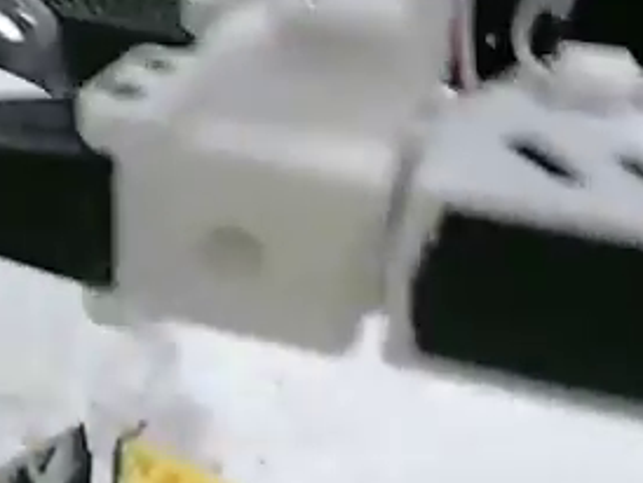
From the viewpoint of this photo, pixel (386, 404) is 53.9 centimetres away.
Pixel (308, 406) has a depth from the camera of 52.5 centimetres.
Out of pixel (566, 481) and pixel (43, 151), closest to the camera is pixel (43, 151).
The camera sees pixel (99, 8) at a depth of 20.0 centimetres.
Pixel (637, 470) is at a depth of 53.7 centimetres.
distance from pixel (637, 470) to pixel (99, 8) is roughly 41.8 centimetres
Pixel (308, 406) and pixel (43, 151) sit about 38.7 centimetres from each other.
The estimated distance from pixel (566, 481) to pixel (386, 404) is 9.0 centimetres.
